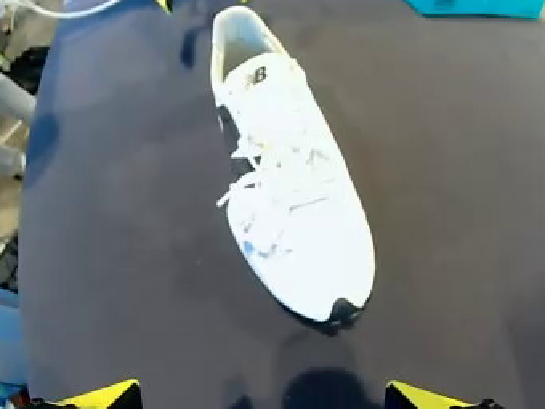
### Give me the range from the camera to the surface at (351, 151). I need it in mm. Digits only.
337

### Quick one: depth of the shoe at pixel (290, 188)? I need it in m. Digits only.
0.243

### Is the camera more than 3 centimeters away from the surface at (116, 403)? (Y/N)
Y

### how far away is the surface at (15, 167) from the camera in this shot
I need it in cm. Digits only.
140.0

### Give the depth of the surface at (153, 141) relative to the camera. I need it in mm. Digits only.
380

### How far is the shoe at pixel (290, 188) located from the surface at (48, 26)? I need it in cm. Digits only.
328.8

